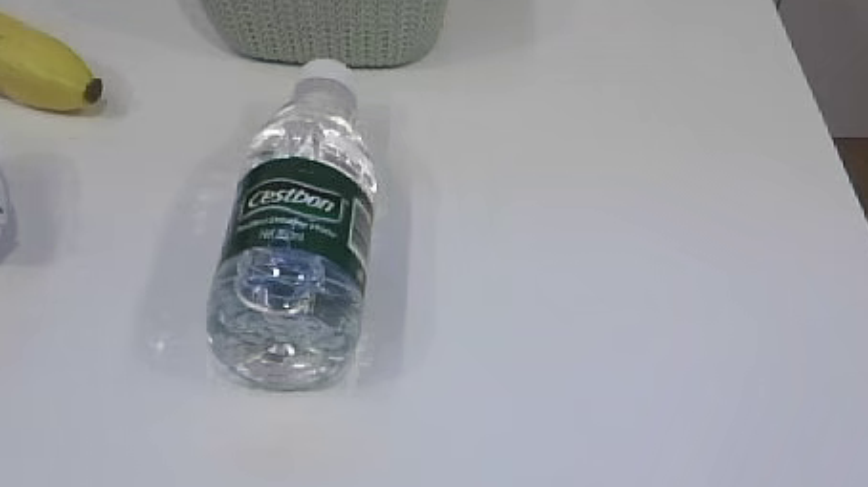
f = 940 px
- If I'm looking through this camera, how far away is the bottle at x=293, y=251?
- approx. 36.8 centimetres
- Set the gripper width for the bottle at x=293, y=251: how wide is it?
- approx. 5.8 centimetres
